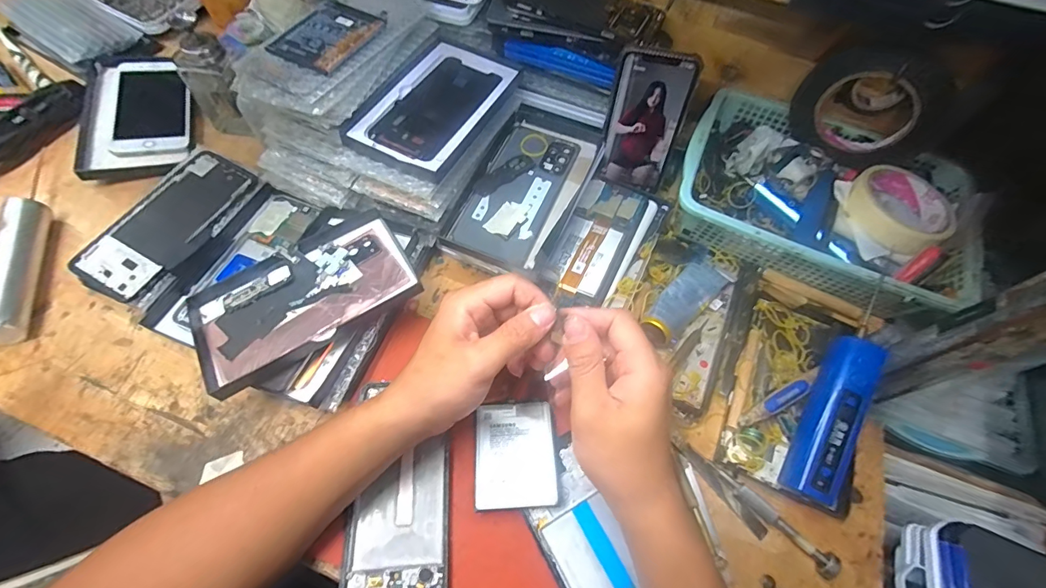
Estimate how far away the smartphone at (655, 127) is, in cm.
45.6
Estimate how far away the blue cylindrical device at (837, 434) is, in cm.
35.7
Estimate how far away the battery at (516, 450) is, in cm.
35.3
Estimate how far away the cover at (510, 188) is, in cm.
42.6
